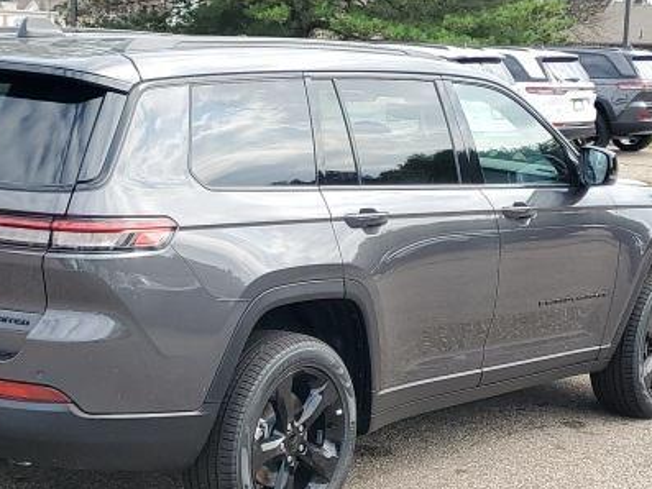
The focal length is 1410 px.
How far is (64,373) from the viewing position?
170 inches

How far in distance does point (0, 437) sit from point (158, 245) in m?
0.77

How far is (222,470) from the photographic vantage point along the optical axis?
4.68 metres

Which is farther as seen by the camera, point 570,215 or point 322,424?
point 570,215

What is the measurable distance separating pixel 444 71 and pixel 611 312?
1545mm

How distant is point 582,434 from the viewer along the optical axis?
6.71 m

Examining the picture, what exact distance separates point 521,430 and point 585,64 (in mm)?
18628

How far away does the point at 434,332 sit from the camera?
18.3 feet

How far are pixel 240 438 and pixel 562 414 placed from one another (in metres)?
2.84

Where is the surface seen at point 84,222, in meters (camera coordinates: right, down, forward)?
(-0.74, -0.07, 4.30)

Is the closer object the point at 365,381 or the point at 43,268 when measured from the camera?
the point at 43,268

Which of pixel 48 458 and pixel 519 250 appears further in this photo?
pixel 519 250

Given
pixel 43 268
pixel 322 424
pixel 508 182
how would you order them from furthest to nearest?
pixel 508 182
pixel 322 424
pixel 43 268

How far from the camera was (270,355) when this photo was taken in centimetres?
480

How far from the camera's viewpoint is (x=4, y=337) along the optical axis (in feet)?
14.2

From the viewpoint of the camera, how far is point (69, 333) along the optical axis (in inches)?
169

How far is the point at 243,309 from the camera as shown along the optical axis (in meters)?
4.66

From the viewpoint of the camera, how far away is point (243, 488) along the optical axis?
4724mm

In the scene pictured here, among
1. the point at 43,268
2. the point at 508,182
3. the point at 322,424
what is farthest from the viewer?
the point at 508,182

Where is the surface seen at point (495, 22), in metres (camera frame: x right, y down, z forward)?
(3.48, -4.58, 29.43)

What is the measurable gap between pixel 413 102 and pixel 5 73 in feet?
5.84

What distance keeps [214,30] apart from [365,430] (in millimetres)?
24071

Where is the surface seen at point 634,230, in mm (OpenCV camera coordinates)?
(1458, -65, 6749)
